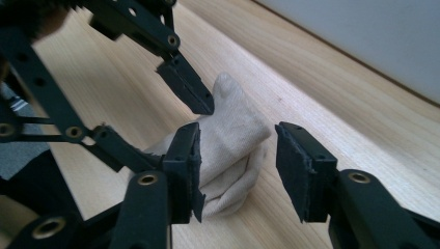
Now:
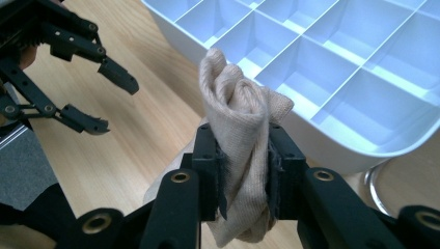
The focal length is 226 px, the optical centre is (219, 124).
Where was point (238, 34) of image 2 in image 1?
out of view
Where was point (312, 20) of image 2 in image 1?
out of view
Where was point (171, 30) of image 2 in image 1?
out of view
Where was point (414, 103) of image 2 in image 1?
out of view
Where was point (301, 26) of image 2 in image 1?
out of view
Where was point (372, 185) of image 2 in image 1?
out of view
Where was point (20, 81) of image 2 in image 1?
moved
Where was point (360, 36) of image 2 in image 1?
out of view
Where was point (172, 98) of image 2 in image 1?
[202, 28]
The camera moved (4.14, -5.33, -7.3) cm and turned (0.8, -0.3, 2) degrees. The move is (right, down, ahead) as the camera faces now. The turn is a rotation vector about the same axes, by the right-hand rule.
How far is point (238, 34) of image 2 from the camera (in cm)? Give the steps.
Same point in image 1: out of view, so can't triangulate
Depth by eye ≈ 24.8 cm
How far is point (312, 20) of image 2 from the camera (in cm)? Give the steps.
Same point in image 1: out of view, so can't triangulate
Depth by eye ≈ 28.8 cm
